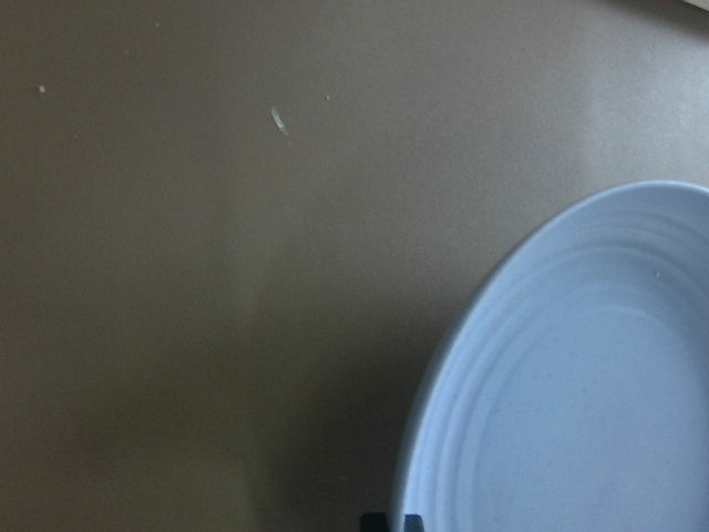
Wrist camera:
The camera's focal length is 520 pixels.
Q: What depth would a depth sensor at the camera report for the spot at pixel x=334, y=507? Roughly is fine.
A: The camera is 19 cm from the spot at pixel x=334, y=507.
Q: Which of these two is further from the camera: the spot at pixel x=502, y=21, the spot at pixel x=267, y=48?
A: The spot at pixel x=502, y=21, by depth.
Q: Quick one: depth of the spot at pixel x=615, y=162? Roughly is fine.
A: Close to 25 cm.
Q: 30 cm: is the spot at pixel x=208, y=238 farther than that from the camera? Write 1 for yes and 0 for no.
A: 0
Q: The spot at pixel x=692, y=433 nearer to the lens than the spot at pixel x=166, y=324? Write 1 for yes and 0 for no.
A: 0
